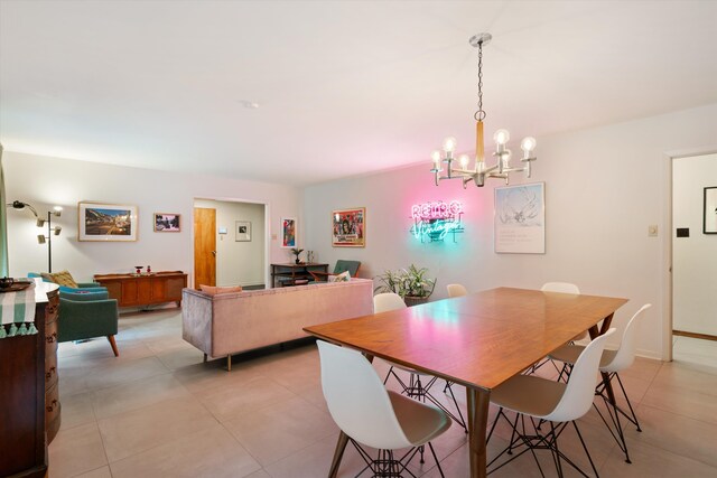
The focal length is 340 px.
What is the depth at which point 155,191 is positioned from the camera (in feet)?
19.8

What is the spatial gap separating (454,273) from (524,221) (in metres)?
1.26

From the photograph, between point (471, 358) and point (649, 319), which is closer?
point (471, 358)

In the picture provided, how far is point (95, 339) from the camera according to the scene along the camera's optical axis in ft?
13.9

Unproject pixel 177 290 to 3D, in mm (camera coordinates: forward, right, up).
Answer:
(5914, -3169, -903)

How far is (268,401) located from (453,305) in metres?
1.61

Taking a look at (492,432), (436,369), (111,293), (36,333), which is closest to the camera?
(436,369)

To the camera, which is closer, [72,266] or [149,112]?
[149,112]

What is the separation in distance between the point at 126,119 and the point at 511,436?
4.41 meters

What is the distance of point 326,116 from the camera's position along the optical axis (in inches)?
137

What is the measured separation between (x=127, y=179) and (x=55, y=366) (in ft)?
14.2

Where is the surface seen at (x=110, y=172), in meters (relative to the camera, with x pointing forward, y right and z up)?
(5.60, -4.12, 1.10)

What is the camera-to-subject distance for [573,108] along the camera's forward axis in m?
3.26

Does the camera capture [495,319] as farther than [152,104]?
No

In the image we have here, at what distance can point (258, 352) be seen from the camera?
3.77 m

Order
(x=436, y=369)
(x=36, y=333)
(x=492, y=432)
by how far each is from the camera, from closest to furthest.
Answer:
(x=436, y=369)
(x=36, y=333)
(x=492, y=432)

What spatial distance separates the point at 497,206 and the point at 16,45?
4.80m

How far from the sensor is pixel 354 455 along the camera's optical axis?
196 cm

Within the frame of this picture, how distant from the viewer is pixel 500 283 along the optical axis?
458 cm

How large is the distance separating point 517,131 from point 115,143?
505cm

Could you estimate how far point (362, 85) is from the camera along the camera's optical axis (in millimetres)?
2768

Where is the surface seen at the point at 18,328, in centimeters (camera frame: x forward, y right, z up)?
(164, -165, -44)

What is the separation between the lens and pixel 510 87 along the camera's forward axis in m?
2.82
